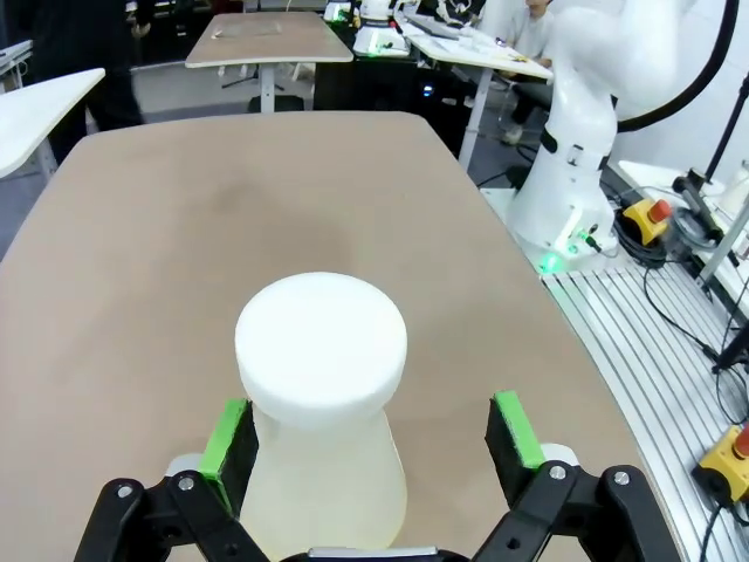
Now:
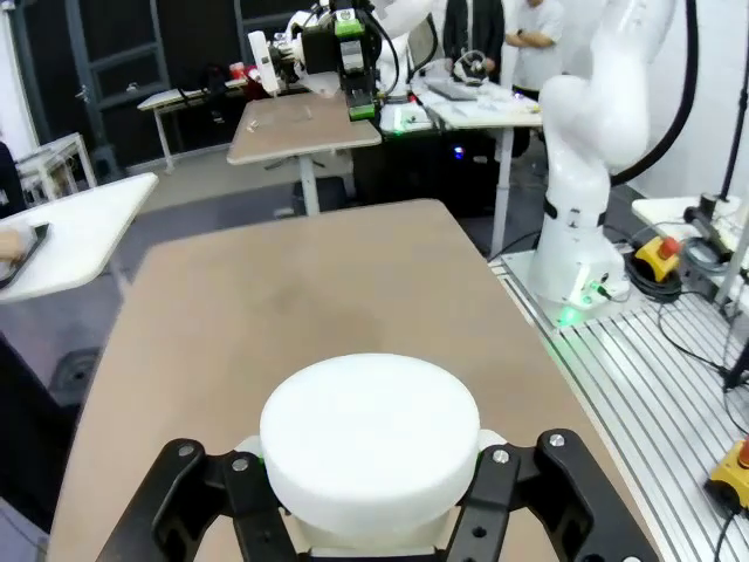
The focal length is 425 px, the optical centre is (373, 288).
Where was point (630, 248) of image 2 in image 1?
[616, 206]
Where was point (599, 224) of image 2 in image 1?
[600, 168]
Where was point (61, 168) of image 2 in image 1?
[12, 72]
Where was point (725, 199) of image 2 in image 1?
[709, 181]
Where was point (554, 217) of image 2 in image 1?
[552, 151]
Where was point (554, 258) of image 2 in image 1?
[544, 196]
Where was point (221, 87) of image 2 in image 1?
[190, 1]
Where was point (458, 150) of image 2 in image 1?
[427, 88]
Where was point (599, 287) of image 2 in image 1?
[588, 237]
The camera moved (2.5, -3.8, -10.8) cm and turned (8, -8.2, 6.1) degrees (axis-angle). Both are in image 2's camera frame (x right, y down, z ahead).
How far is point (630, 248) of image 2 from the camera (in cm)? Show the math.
In image 1: (616, 206)
Lens distortion: too large to triangulate
Depth by eye ≈ 82.7 cm
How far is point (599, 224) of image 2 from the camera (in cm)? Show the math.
In image 1: (600, 168)
Lens distortion: too large to triangulate
Depth by eye ≈ 64.6 cm
